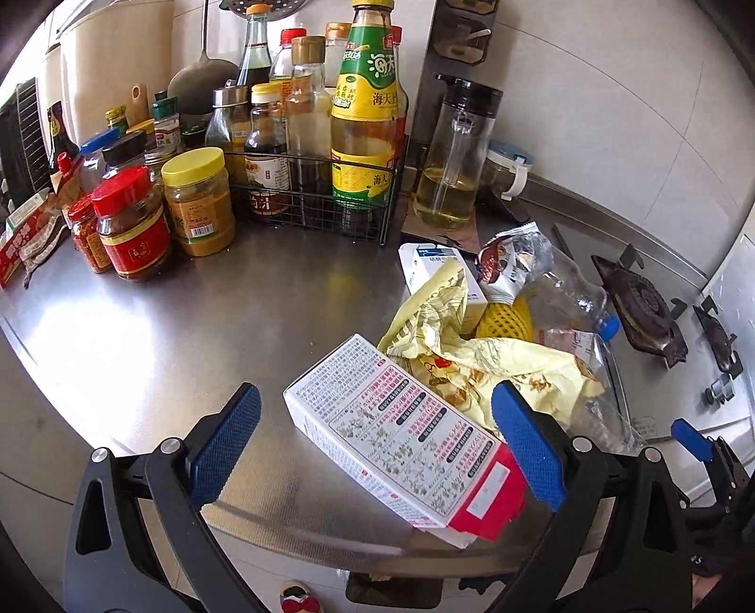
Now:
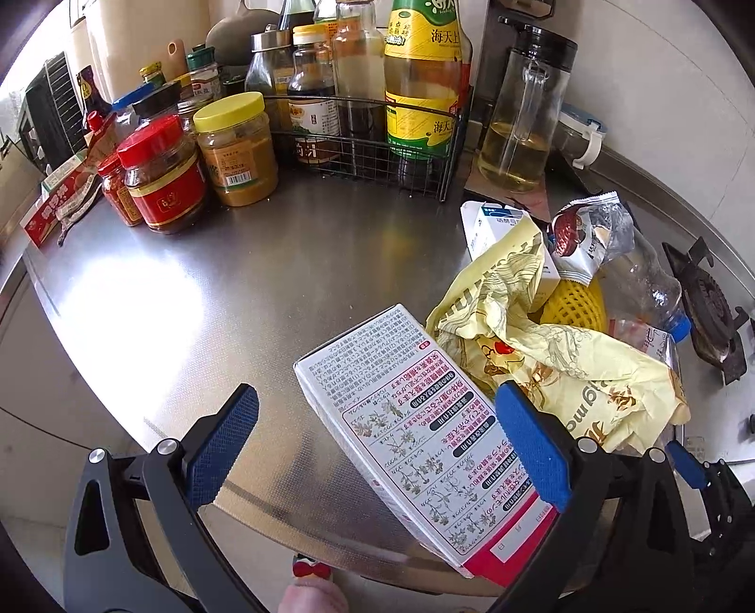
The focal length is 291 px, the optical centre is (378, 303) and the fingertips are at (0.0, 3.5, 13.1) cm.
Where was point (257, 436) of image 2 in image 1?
[243, 460]
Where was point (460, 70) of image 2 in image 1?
[397, 125]
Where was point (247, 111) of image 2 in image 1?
[210, 168]
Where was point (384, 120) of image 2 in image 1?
[330, 175]
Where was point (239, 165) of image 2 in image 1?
[203, 218]
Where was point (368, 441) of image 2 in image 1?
[352, 440]
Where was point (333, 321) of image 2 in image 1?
[293, 359]
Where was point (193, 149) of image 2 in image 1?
[160, 200]
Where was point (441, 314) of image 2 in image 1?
[389, 342]
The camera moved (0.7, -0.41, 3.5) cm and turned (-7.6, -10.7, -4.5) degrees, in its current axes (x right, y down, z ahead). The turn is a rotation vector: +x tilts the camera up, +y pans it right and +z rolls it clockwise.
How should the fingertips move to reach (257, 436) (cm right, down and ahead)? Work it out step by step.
Match in image 1: (243, 460)
Lens distortion: too large to triangulate
Depth by eye: about 15.2 cm
Right of the camera: about -7.3 cm
Down from the camera: about 8.1 cm
Offset = (right, down, depth) - fingertips = (-7.3, 8.1, 15.2) - (0.0, 3.5, 13.1) = (-7.3, 4.6, 2.1) cm
Between the fingers? no
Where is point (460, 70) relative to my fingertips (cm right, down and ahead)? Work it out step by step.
Match in image 1: (397, 125)
Lens distortion: too large to triangulate
Depth by eye: about 18.3 cm
Right of the camera: about 7.1 cm
Down from the camera: about -20.1 cm
Offset = (right, down, depth) - fingertips = (7.1, -20.1, 18.3) - (0.0, 3.5, 13.1) = (7.1, -23.6, 5.2) cm
Between the fingers? no
